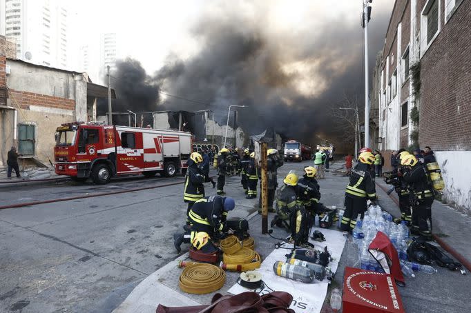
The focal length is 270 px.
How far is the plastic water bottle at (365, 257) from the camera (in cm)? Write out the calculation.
Endpoints: (364, 245), (365, 269)
True span ≈ 31.8 cm
Span in the image = √((365 − 364)² + (269 − 245)²) = 24 px
Distance from the camera = focal length × true span / span in the image = 270 × 31.8 / 24 = 357.8 cm
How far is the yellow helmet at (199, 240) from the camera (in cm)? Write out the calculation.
Endpoints: (205, 232), (194, 247)
True span ≈ 26.0 cm
Span in the image = √((205 − 194)² + (247 − 232)²) = 19 px
Distance from the camera = focal length × true span / span in the image = 270 × 26.0 / 19 = 369.5 cm
